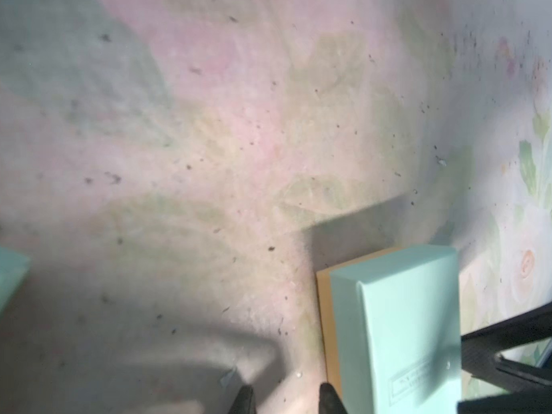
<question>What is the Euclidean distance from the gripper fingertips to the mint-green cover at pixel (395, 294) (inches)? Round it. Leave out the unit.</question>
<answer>2</answer>
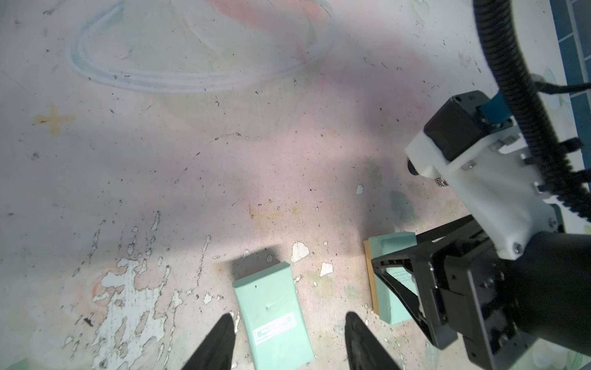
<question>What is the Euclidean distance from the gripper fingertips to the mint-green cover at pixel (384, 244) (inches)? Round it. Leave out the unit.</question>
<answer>6</answer>
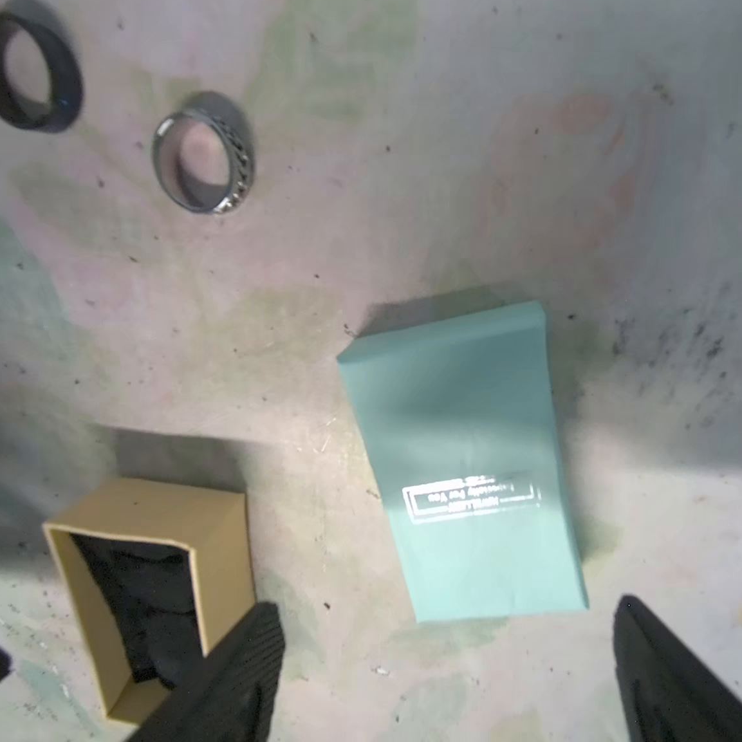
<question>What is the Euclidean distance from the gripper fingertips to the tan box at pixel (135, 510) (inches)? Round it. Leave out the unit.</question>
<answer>4</answer>
